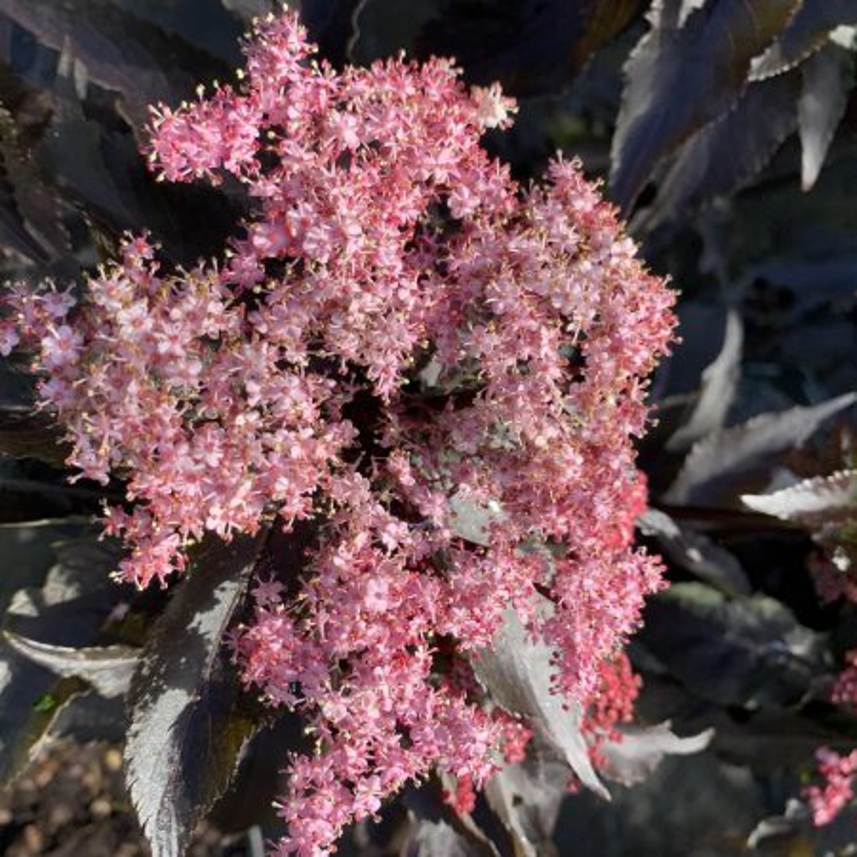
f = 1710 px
How far away does the pointed leaflet at x=536, y=694 sit from the point where this was shot? -> ~16.4 inches
